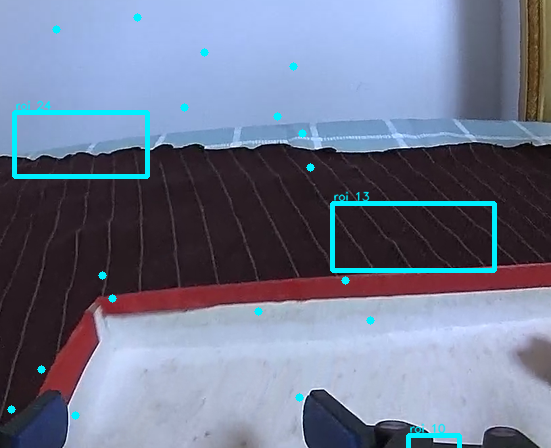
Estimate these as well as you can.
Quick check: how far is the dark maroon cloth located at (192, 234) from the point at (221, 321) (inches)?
Around 5.1 inches.
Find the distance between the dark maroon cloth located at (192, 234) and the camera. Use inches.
Around 14.3 inches.
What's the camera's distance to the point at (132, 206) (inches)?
Around 16.1 inches.
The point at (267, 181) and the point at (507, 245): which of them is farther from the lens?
The point at (267, 181).
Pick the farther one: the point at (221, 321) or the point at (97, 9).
The point at (97, 9).
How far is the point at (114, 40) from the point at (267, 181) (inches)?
Around 20.6 inches.
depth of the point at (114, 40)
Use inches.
Around 31.3 inches.
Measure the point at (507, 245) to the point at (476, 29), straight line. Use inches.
Around 21.3 inches.
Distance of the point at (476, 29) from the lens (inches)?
Around 28.6 inches.
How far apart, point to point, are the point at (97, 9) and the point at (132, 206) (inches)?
Around 21.1 inches.
